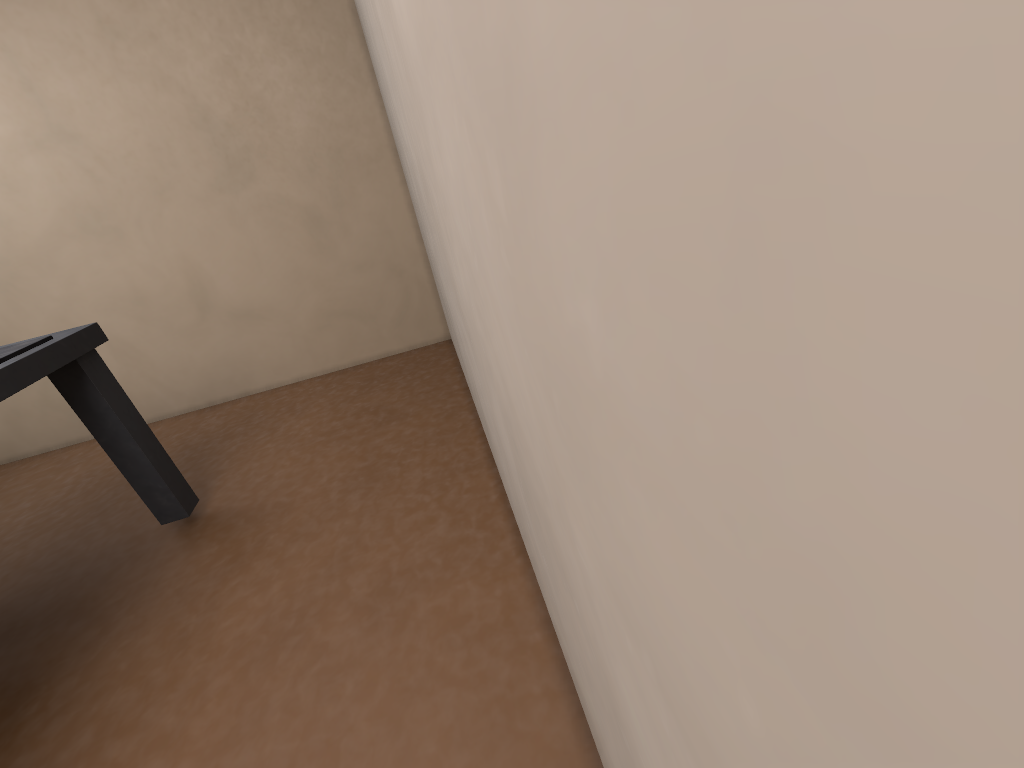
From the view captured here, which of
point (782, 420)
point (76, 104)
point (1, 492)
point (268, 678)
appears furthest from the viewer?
point (1, 492)

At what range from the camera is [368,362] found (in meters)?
2.859

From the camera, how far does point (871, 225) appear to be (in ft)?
0.192

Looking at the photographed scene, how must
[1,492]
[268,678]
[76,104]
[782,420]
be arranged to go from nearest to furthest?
[782,420] < [268,678] < [76,104] < [1,492]

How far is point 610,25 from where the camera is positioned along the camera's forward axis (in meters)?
0.104

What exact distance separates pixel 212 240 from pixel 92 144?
0.599m

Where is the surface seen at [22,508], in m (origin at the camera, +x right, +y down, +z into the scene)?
(-2.287, 0.582, 2.092)

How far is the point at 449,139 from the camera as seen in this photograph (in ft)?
1.336

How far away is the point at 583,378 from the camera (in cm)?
20.9

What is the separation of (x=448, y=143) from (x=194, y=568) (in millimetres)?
1680

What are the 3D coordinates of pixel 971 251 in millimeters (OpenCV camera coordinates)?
(50, -14, 49)

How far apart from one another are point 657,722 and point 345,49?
281.6 centimetres

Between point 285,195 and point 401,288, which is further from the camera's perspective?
point 401,288

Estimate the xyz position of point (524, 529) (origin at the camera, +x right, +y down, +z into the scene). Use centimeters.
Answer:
(3.0, 34.6, 106.5)

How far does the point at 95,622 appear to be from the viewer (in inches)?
53.66

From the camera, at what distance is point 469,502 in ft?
4.905

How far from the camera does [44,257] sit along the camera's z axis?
225.5cm

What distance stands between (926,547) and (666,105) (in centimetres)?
9.0

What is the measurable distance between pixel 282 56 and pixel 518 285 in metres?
2.637

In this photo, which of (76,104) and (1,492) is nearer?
(76,104)

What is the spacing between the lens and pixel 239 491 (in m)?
1.841

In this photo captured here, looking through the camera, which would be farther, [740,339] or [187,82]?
[187,82]

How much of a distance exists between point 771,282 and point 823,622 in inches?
2.76
